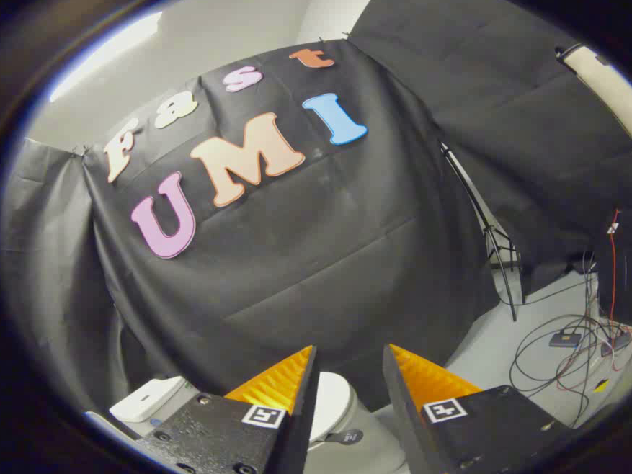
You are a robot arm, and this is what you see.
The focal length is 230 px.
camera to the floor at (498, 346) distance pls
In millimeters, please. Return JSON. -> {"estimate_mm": 519}
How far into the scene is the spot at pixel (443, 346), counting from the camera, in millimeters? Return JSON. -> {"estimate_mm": 695}
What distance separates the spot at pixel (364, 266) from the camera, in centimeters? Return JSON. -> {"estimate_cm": 70.0}
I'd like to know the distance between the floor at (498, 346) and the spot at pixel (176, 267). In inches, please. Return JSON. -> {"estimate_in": 46.6}
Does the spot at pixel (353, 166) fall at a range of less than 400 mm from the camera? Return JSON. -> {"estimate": false}
